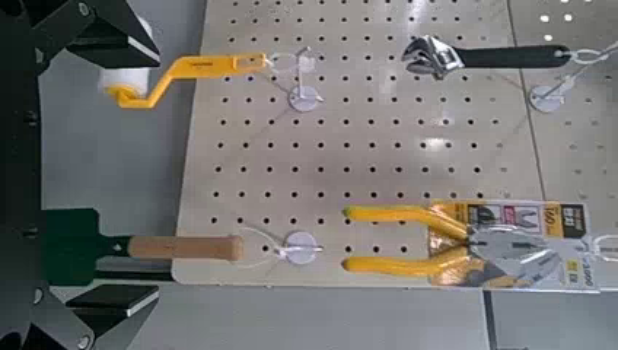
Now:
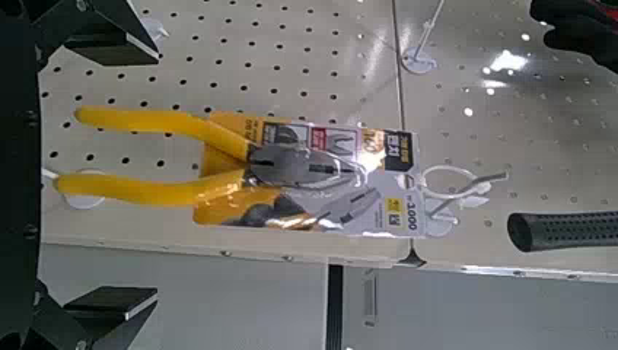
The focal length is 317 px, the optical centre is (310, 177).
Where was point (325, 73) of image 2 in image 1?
[462, 121]
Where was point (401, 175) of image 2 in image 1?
[577, 242]
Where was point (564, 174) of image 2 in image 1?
out of view
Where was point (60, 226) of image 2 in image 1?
[289, 278]
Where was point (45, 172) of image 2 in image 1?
[267, 236]
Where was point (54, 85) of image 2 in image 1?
[249, 160]
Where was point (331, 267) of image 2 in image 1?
[485, 292]
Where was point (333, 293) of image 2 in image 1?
[486, 309]
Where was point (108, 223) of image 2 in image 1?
[322, 273]
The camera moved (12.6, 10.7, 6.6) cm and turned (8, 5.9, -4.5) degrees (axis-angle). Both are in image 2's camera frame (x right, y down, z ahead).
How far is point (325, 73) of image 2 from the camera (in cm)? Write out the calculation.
In image 1: (462, 121)
Lens distortion: small
Without the rotation = (462, 121) rotated by (-8, -5.9, 4.5) degrees = (424, 177)
Shift in y = 177 - 73 = 104 px
Pixels from centre = 177 - 177 = 0 px
Depth = (focal length * move down - pixels from centre * move ahead) / shift = (317 * 10.7 - 0 * 6.6) / 104 = (3391.9 - 0) / 104 = 3391.9 / 104 = 32.6 cm
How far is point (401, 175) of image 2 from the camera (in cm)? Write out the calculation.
In image 1: (577, 242)
Lens distortion: small
Without the rotation = (577, 242) rotated by (-8, -5.9, 4.5) degrees = (528, 302)
Shift in x = 528 - 401 = 127 px
Pixels from centre = 528 - 310 = 218 px
Depth = (focal length * move right - pixels from centre * move ahead) / shift = (317 * 12.6 - 218 * 6.6) / 127 = (3994.2 - 1438.8) / 127 = 2555.4 / 127 = 20.1 cm
